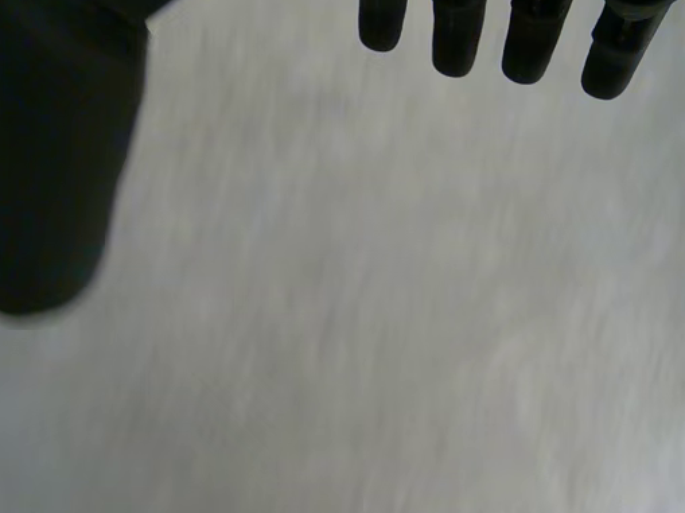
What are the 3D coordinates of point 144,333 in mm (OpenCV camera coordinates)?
(-244, 95, 661)

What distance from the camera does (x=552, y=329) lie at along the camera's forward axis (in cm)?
87.7

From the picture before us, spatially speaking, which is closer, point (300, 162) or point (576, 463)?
point (300, 162)

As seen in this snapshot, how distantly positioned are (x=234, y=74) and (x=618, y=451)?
39.07 inches

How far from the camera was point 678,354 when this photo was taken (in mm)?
1010

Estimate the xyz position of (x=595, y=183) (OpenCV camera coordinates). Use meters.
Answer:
(0.398, -0.114, 0.819)

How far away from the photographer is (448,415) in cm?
85.6

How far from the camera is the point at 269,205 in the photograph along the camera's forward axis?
0.664 m

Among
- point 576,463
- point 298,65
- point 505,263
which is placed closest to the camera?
point 298,65

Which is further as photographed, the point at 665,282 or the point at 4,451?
the point at 665,282

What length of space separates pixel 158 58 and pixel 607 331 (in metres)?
0.831

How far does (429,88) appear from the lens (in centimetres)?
68.6

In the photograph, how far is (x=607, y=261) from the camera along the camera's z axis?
87.6cm

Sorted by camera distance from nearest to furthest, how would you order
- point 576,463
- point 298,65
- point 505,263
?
point 298,65, point 505,263, point 576,463

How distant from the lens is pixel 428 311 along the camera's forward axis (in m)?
0.785

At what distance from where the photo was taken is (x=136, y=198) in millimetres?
614

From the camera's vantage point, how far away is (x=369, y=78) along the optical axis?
65.7 centimetres

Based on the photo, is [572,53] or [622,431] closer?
[572,53]

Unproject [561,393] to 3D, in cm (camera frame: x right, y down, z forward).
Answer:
(39.1, 24.5, 92.9)

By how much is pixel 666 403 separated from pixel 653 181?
0.481 metres

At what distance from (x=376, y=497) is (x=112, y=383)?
456 millimetres

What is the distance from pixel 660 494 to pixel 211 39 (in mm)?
1250

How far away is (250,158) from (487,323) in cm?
44.7
